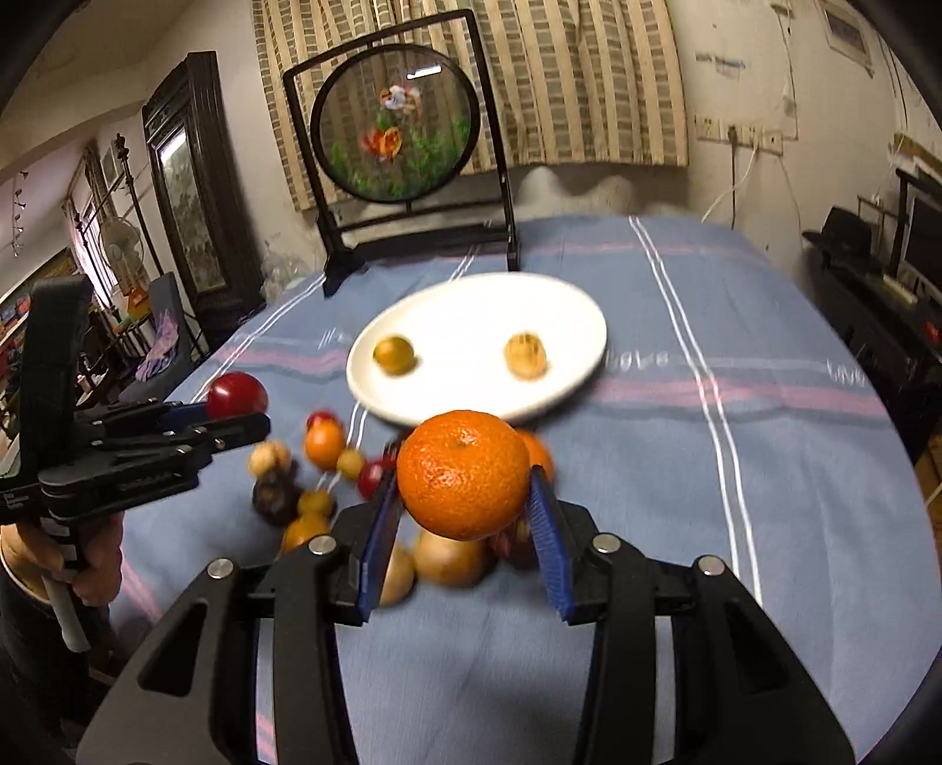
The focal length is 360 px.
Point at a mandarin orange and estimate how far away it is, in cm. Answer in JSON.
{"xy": [464, 473], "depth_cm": 10.1}
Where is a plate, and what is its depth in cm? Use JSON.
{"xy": [471, 306], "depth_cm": 43.7}
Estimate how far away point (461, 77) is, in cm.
40.8
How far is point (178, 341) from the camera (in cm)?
156.5
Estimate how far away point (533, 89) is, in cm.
80.3
